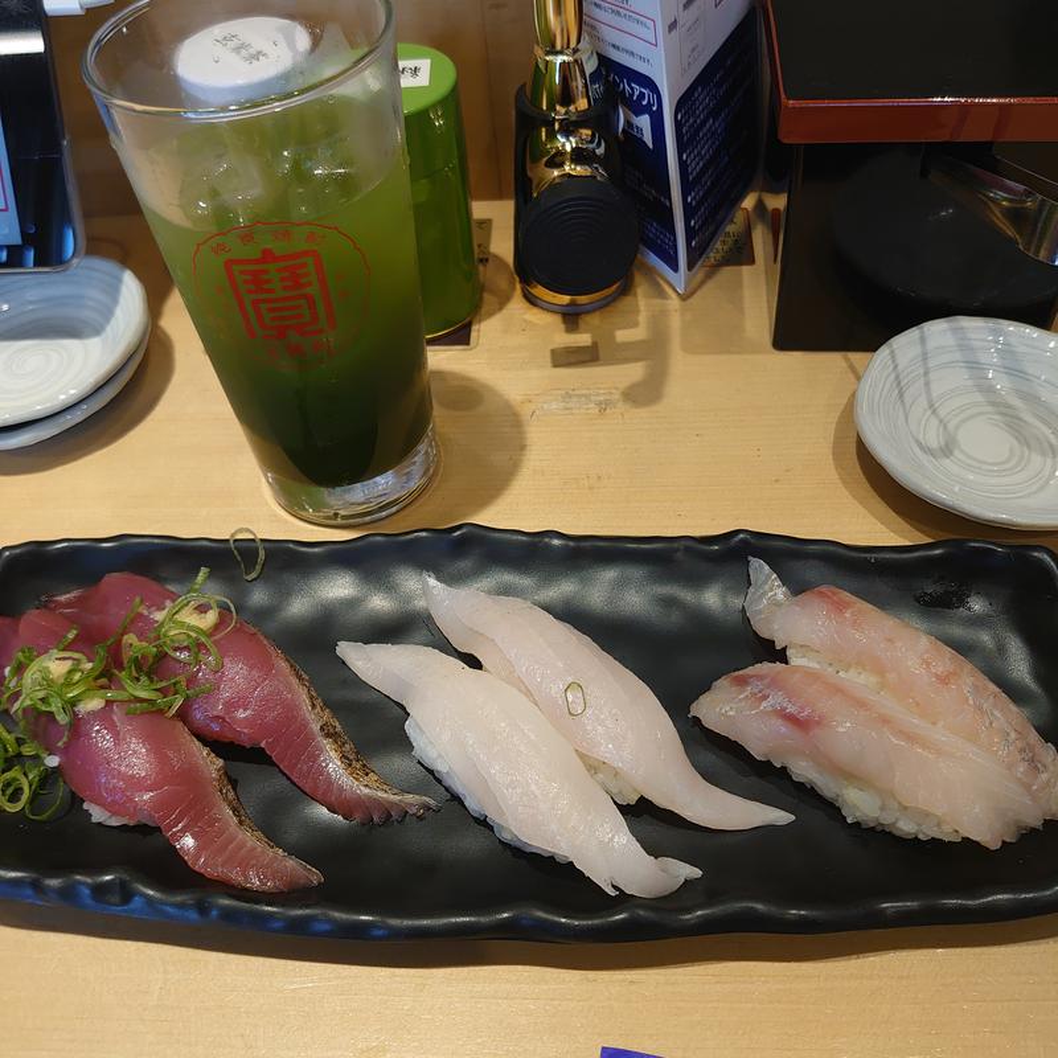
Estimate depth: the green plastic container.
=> 470 mm
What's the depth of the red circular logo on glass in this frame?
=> 382 mm
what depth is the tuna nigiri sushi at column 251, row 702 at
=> 388 mm
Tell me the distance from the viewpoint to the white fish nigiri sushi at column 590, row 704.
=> 385 mm
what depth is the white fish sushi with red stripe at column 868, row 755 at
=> 368 mm
